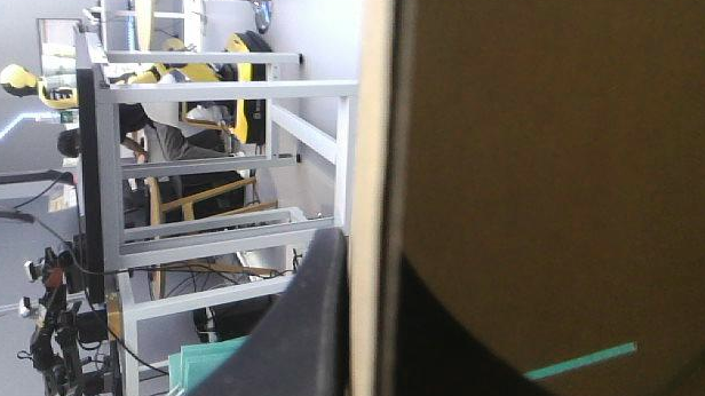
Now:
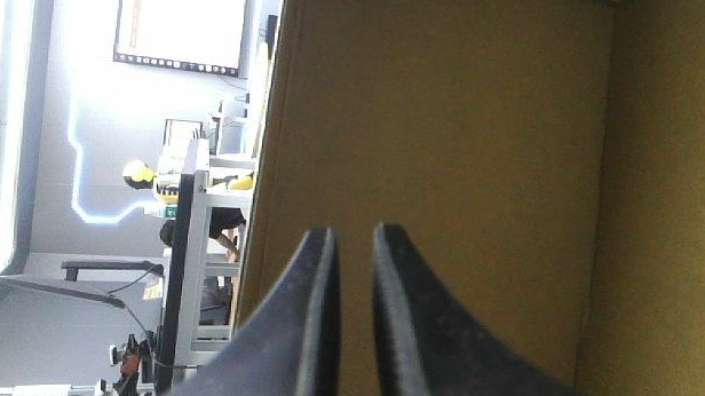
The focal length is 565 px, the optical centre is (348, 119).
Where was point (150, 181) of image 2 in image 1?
[34, 86]
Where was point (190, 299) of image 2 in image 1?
[111, 205]
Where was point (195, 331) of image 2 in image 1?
[121, 236]
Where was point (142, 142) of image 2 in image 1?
[12, 48]
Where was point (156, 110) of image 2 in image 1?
[22, 9]
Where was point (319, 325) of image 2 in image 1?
on the gripper
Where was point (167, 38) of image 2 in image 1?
out of view
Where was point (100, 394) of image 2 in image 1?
[25, 311]
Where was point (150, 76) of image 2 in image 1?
out of view
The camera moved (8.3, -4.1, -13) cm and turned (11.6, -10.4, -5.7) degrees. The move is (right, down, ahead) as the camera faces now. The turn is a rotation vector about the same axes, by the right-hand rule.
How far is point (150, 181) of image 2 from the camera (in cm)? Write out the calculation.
Match in image 1: (34, 86)
Lens distortion: small
Corrected for the turn = (34, 86) rotated by (-11.6, 10.4, 5.7) degrees = (155, 175)
Disparity in y = 175 - 181 = -6 px, too small to triangulate
Depth by eye ≈ 357.3 cm
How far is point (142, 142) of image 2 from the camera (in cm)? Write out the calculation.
Match in image 1: (12, 48)
Lens distortion: small
Corrected for the turn = (12, 48) rotated by (-11.6, 10.4, 5.7) degrees = (143, 139)
Disparity in y = 139 - 142 = -3 px, too small to triangulate
Depth by eye ≈ 435.1 cm
